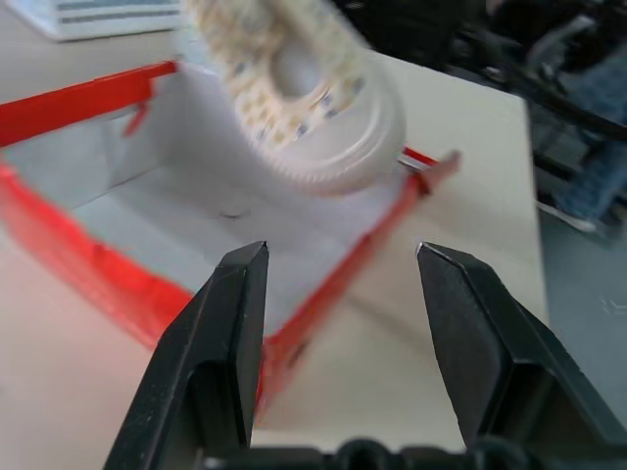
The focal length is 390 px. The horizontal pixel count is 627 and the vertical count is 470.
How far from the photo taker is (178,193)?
0.273m

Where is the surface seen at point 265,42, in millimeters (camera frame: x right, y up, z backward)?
(-21, 87, -170)

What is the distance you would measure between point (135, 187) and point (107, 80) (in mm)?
73

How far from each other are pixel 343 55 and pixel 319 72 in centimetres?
1.5

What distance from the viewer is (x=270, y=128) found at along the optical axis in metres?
0.178

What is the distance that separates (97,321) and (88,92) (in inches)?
5.14

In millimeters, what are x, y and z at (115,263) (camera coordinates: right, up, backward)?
(-71, -9, -139)

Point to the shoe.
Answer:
[303,88]

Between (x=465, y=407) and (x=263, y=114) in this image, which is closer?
(x=465, y=407)

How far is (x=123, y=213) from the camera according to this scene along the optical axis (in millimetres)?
251

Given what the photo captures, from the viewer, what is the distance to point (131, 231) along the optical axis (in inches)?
9.50

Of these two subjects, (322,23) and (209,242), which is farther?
(209,242)

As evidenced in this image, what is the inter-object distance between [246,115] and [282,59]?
3.1 cm

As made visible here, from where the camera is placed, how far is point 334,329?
0.215 metres

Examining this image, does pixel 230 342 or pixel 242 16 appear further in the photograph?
pixel 242 16

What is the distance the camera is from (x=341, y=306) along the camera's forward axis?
226 mm

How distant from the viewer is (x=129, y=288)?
0.141 m

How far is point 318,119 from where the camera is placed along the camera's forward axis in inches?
6.51
